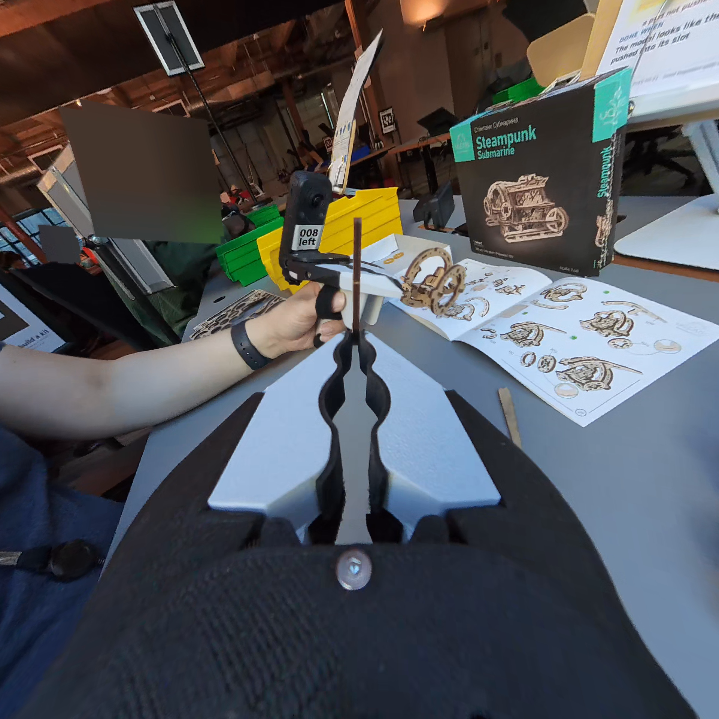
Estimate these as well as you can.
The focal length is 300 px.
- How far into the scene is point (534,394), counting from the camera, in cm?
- approx. 24.1 cm
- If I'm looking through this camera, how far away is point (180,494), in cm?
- approx. 6.6 cm
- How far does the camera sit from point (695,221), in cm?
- approx. 33.5 cm
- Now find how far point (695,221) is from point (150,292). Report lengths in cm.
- approx. 102.9 cm
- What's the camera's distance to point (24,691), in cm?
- approx. 19.8 cm
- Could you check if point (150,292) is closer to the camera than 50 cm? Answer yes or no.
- no
